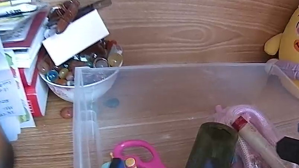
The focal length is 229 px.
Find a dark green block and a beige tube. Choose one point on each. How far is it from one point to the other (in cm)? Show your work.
Dark green block: pixel (213, 149), depth ≈ 20.4 cm
Beige tube: pixel (260, 143), depth ≈ 21.0 cm
Offset across the image ≈ 4.9 cm
Depth offset = 21.0 - 20.4 = 0.6 cm
Straight-line distance = sqrt(offset across the image^2 + depth offset^2) = sqrt(4.9^2 + 0.6^2) = 4.9 cm
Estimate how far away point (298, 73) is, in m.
0.302
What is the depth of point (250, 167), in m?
0.208
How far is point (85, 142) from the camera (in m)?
0.164
